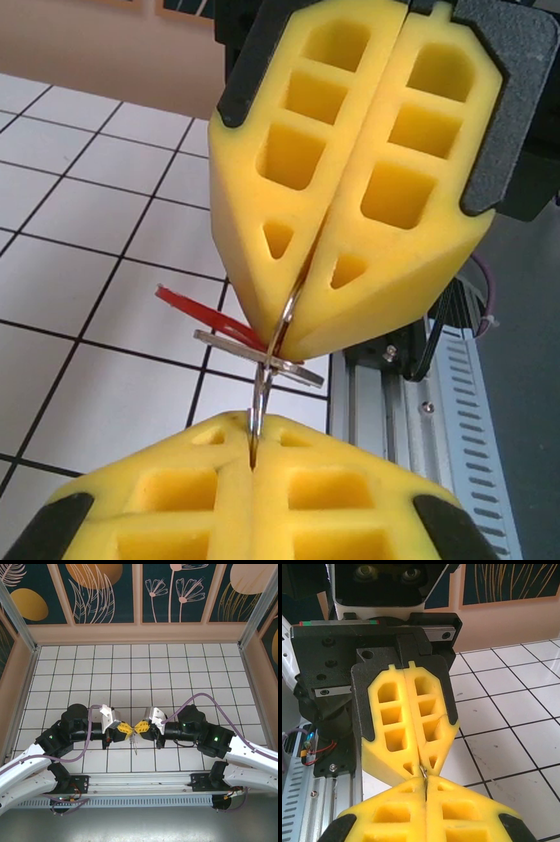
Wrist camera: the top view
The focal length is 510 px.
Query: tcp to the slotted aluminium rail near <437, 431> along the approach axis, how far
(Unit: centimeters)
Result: 21.7
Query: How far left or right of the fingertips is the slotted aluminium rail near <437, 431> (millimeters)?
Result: right: 147
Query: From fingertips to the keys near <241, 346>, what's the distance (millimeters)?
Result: 19
